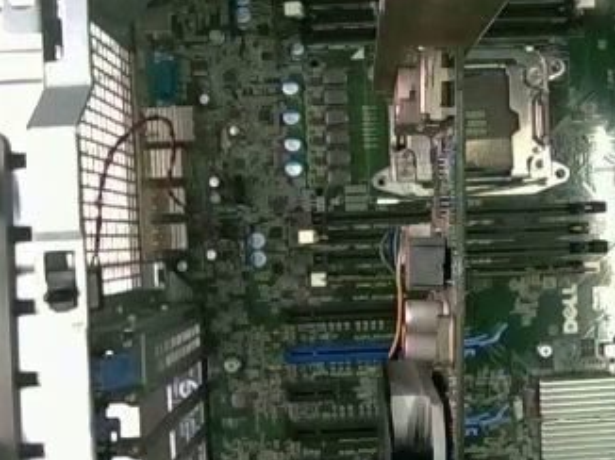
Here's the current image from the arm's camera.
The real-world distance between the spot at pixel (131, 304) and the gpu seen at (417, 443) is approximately 210 millimeters.
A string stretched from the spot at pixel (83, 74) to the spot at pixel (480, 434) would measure 259 millimeters.
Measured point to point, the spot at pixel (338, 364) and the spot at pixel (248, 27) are 181 millimeters apart.
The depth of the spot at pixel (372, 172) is 387 millimeters.
